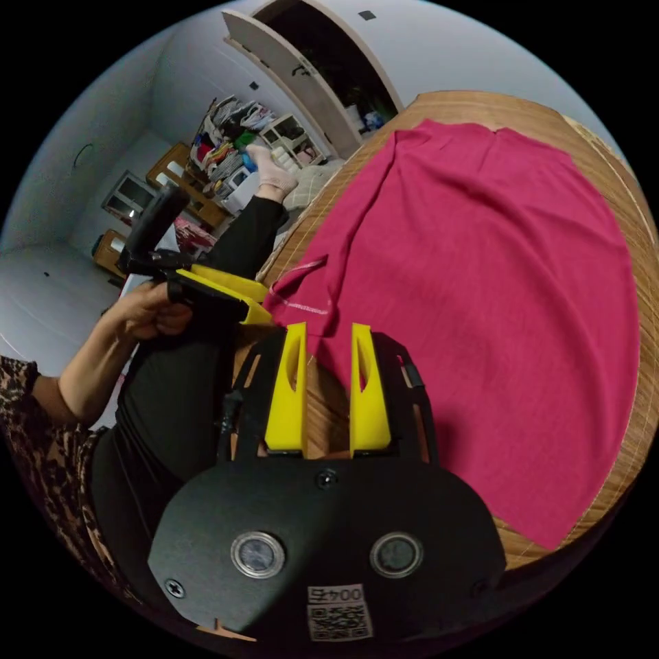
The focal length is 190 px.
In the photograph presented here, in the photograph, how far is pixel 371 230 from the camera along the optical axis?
9.79 inches

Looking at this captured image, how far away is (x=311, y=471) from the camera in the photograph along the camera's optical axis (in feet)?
0.152

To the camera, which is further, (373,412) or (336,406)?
(336,406)

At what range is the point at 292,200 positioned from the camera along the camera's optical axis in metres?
0.534

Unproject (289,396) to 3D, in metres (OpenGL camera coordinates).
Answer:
(-0.016, -0.025, -0.075)

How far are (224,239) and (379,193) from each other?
1.340 ft

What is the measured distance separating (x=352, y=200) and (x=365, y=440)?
36.2 cm

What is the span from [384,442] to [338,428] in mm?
131

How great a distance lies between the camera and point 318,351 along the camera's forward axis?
0.718 ft

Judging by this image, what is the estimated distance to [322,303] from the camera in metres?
0.238

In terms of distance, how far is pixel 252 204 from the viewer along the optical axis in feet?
1.608

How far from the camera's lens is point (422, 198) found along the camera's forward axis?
221 mm

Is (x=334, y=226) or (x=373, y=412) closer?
(x=373, y=412)

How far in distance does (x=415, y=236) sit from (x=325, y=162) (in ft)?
9.091

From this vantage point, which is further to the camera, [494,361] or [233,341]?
[233,341]

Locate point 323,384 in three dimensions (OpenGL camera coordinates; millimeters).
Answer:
(-6, -54, -204)

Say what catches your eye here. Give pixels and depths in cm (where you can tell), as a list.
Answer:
- open wardrobe door (308, 75)
- skirt (495, 275): 14.5 cm

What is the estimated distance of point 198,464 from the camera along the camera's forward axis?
20.0 centimetres
